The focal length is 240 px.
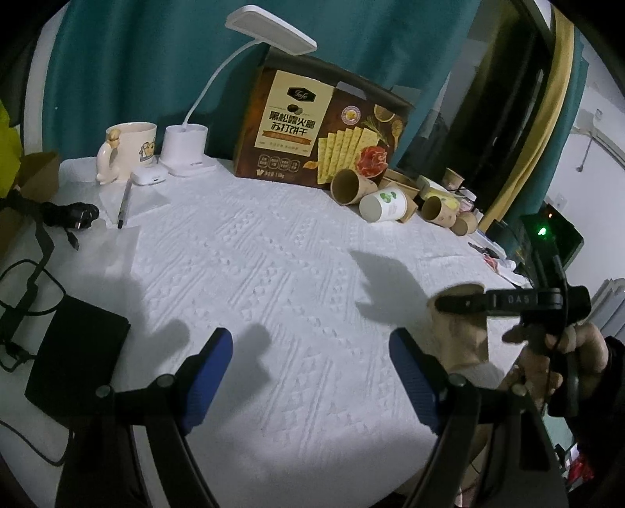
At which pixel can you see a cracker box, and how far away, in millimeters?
[313,129], 398 millimeters

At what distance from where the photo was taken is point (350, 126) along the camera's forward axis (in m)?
0.41

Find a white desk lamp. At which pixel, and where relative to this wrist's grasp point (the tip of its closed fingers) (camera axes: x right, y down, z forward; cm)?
(188, 149), offset (-22.2, -24.9, 23.1)

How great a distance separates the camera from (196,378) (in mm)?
76

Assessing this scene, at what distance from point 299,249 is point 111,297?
0.755 feet

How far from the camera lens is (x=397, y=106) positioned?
1.325ft

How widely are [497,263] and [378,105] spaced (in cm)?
52.7

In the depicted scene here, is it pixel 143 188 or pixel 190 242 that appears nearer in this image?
pixel 190 242

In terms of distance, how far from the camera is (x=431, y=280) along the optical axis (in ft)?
1.21

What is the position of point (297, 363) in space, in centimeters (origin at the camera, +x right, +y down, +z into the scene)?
(-1.0, 8.2, 19.2)

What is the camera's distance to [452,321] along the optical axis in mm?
217

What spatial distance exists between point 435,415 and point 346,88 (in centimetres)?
47.8

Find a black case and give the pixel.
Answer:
(74, 360)

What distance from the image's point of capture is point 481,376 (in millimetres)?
239

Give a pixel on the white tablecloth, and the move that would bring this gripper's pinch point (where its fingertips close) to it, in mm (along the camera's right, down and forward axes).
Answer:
[274, 254], offset (-42, -49, 157)

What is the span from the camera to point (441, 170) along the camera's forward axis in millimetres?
1178

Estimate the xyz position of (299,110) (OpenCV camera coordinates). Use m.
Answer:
(-0.017, -0.278, 0.363)

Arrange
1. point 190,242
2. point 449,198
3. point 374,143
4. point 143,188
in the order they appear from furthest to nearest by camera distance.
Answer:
point 449,198 → point 374,143 → point 143,188 → point 190,242

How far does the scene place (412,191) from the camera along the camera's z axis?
599mm

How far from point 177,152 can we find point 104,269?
273 mm

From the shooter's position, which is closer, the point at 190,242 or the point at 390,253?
the point at 190,242

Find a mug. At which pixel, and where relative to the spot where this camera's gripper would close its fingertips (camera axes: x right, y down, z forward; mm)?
[129,152], offset (-290, -217, 143)
